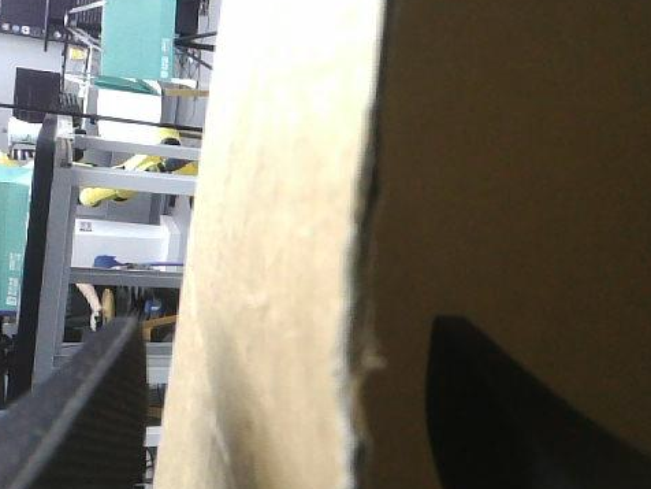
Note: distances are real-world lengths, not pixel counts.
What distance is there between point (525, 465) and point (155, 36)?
3.240 metres

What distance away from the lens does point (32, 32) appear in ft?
16.758

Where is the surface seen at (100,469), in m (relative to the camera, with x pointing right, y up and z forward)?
(-0.031, -0.031, 0.096)

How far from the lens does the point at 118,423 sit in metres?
0.103

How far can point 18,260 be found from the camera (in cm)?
202.1

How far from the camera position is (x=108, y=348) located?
101 mm

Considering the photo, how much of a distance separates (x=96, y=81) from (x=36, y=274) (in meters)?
1.651

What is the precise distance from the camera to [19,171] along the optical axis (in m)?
2.030

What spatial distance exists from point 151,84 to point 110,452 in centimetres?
339.0

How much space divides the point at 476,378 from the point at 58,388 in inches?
2.23

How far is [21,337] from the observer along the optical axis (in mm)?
1789

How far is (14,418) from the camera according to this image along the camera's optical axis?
0.273 feet

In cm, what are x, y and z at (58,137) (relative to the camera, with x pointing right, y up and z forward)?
(-70.9, 28.2, 174.7)

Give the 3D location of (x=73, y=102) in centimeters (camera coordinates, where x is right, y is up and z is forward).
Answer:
(-134.1, 75.6, 349.3)

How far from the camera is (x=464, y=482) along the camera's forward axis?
0.105 m

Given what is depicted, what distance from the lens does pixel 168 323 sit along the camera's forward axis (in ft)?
11.617
